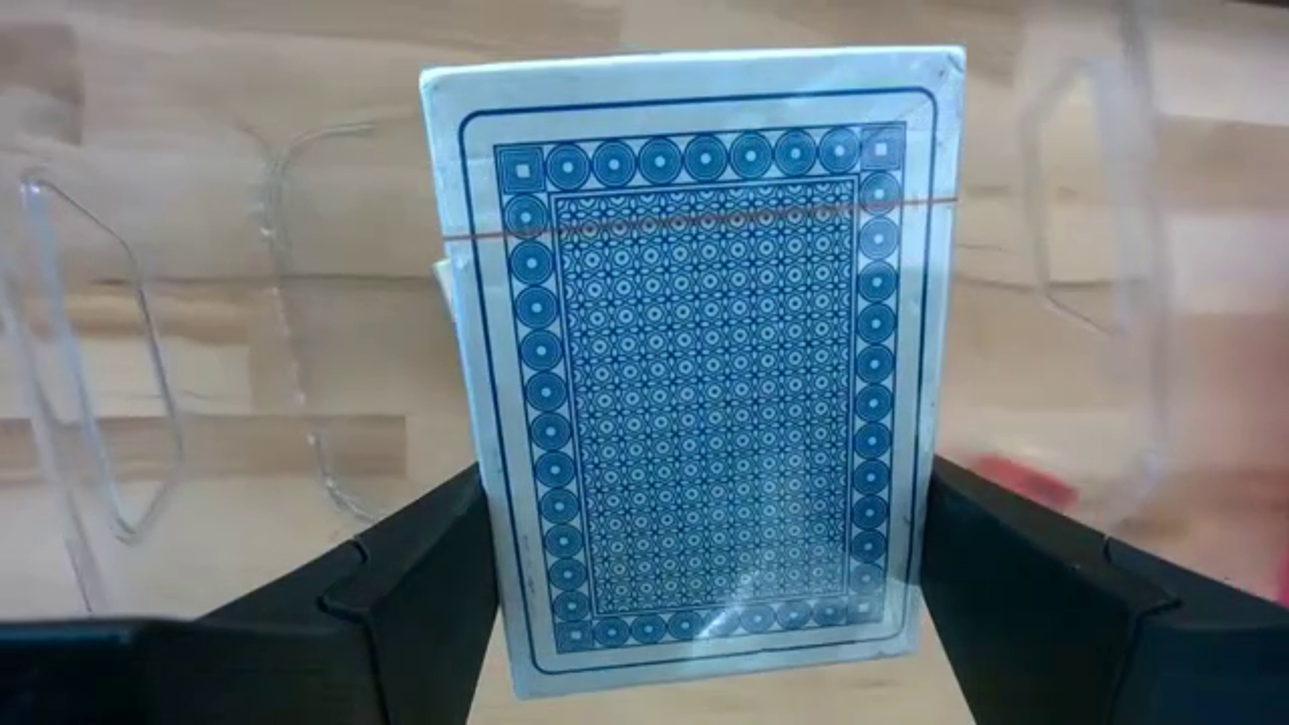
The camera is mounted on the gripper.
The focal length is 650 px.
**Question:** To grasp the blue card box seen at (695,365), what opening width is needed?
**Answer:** 0.061 metres

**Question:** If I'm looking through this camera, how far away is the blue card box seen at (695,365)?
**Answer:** 0.082 metres

